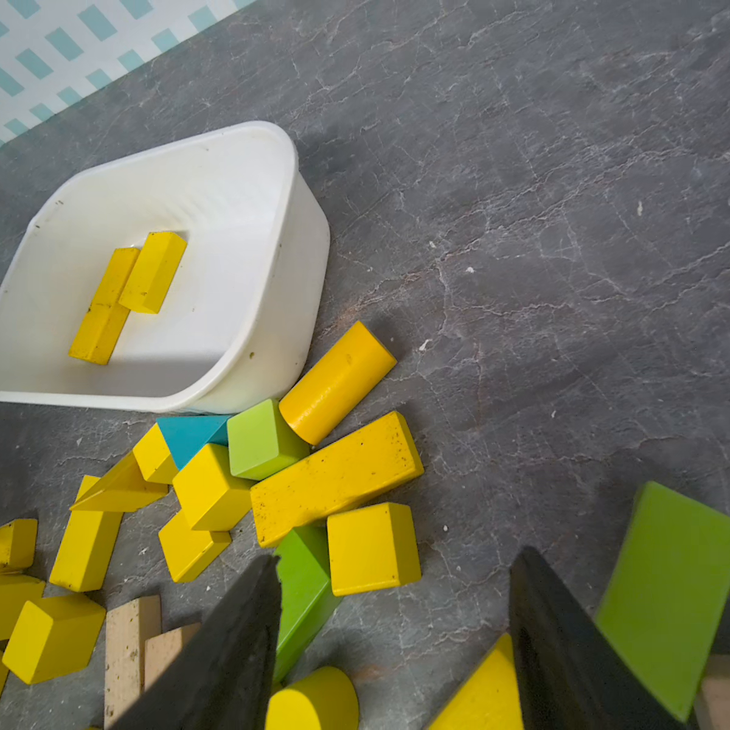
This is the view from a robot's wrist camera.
The gap between the jaw tips and the yellow cylinder at pixel (315, 698) is about 10.5 cm.
